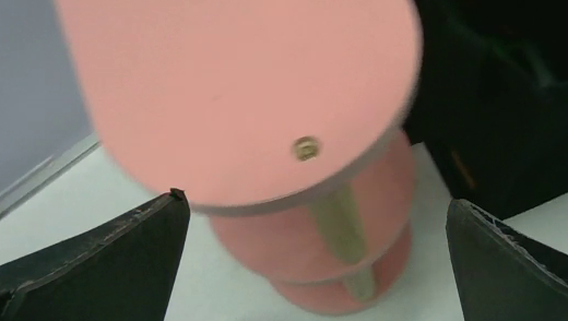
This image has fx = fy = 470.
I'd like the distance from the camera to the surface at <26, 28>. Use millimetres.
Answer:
578 millimetres
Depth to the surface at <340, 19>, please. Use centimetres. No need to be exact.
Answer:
25 centimetres
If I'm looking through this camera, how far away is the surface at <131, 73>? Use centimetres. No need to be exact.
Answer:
26 centimetres
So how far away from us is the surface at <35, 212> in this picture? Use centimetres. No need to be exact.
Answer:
69 centimetres
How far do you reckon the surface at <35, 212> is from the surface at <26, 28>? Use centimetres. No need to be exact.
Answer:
26 centimetres
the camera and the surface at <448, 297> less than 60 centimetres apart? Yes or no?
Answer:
yes
